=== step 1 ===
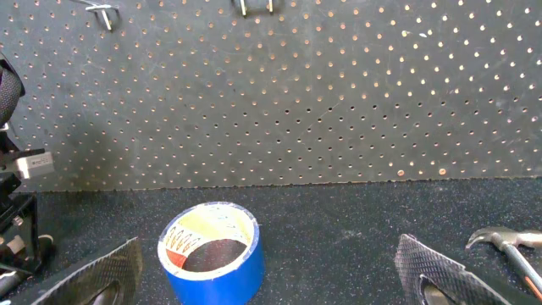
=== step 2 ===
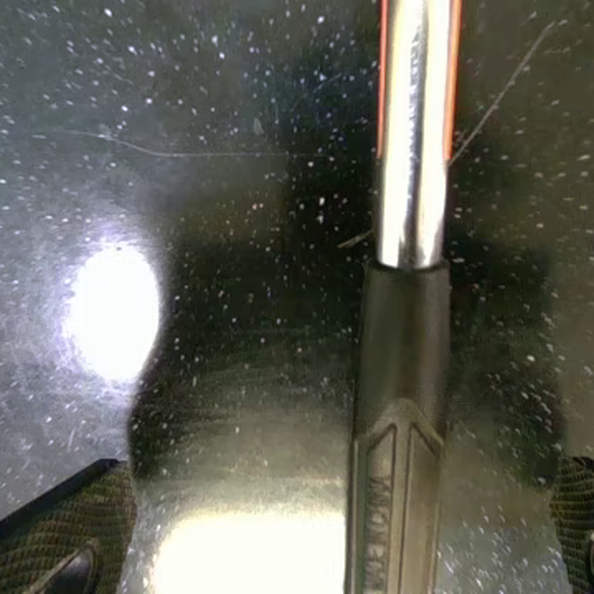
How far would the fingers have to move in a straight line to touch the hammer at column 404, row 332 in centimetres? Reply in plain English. The gap is 3.1 centimeters.
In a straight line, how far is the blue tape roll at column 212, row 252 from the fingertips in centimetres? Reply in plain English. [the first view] Around 21.1 centimeters, I'd say.
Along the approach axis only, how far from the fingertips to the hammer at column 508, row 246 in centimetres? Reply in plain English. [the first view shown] 11.1 centimeters ahead.
